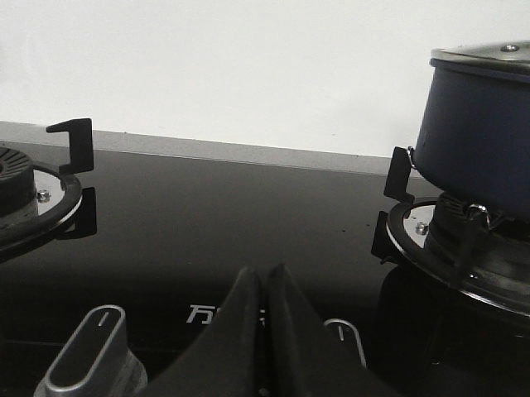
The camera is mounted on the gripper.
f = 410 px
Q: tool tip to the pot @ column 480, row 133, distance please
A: About 7.7 in from the pot @ column 480, row 133.
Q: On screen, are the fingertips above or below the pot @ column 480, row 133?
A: The fingertips appear below the pot @ column 480, row 133 in the picture.
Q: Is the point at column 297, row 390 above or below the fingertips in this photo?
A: The point at column 297, row 390 appears below the fingertips in the photo.
